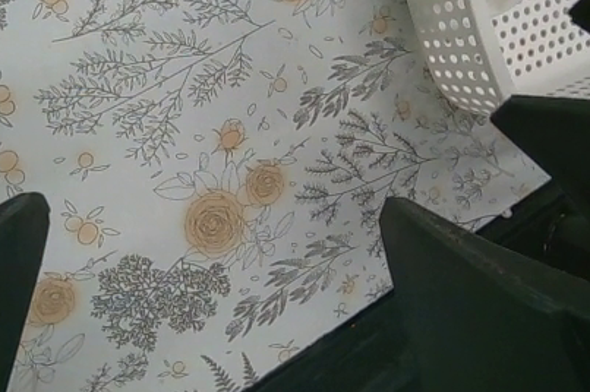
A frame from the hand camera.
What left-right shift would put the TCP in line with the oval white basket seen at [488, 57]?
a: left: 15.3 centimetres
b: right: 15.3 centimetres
b
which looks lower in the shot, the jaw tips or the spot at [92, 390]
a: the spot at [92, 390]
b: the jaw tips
a
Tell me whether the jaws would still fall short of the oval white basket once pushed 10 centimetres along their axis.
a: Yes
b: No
a
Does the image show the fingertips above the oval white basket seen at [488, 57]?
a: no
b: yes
a
